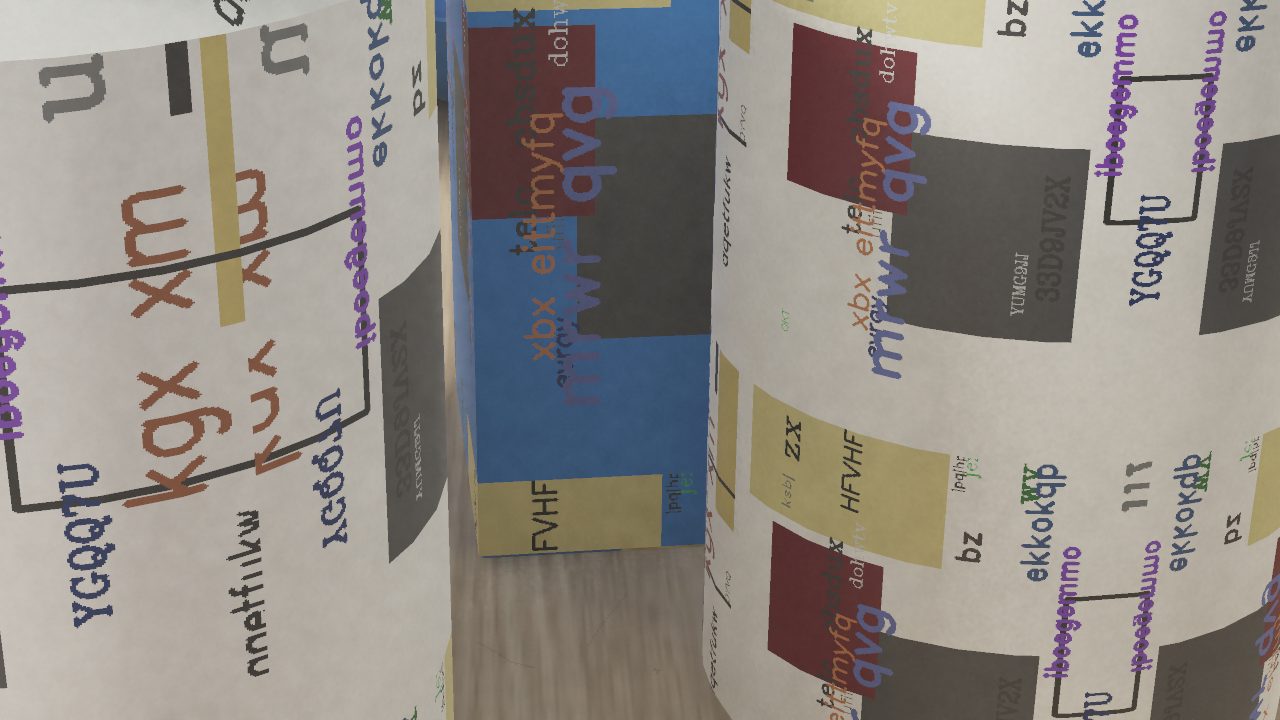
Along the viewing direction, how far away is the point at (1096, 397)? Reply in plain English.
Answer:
The distance from the camera to the point at (1096, 397) is 9.4 in.
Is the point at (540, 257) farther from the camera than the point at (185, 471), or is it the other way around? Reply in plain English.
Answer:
Of the pair the point at (540, 257) and the point at (185, 471), the one farther out is the point at (540, 257).
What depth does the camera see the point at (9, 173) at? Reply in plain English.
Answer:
Relative to the camera, the point at (9, 173) sits at a depth of 6.9 in.
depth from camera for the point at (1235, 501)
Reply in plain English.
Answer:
In this image, the depth of the point at (1235, 501) is roughly 9.9 in.
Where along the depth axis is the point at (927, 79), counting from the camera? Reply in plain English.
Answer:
Looking through the camera, the point at (927, 79) is about 9.0 in away.
